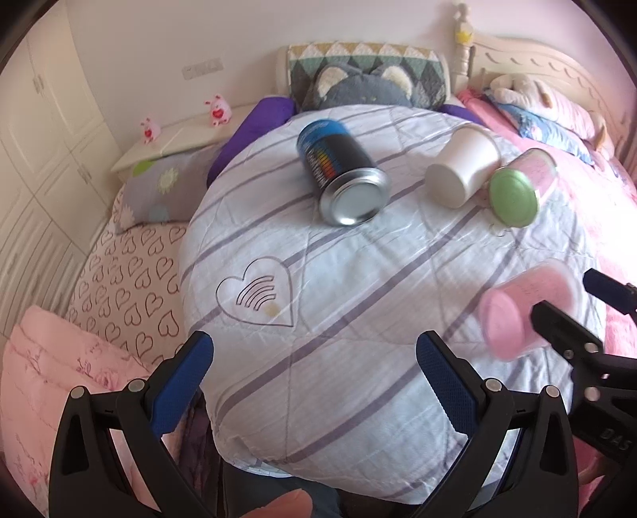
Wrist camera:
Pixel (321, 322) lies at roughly 17cm from the camera.
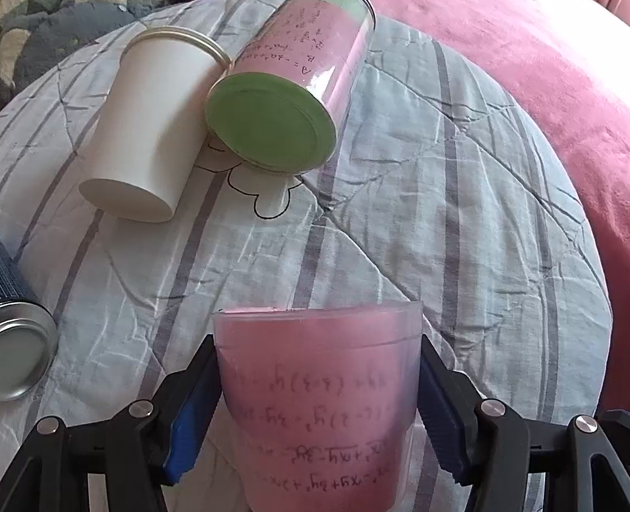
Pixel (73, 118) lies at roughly 21cm from the camera.
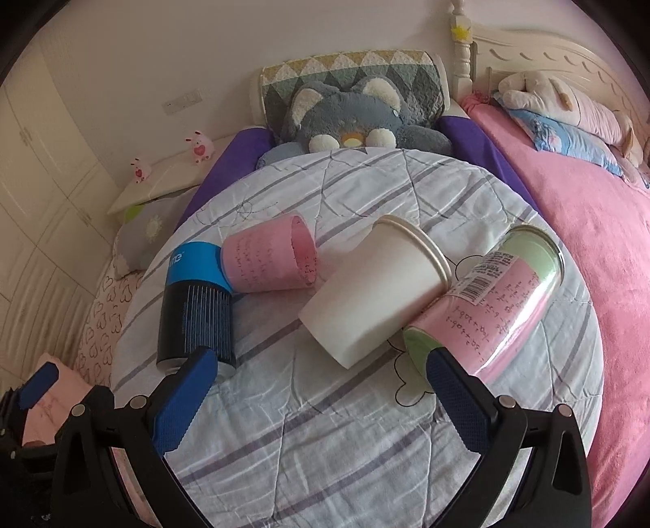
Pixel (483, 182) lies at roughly 25cm from the camera.
